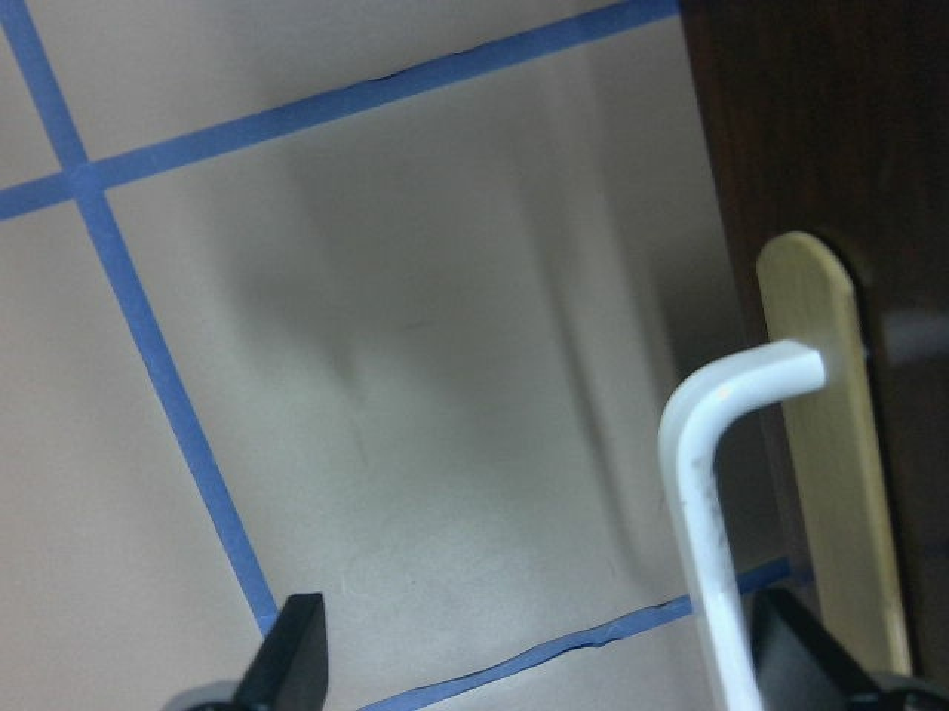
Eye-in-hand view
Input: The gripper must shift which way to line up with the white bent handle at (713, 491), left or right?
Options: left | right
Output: right
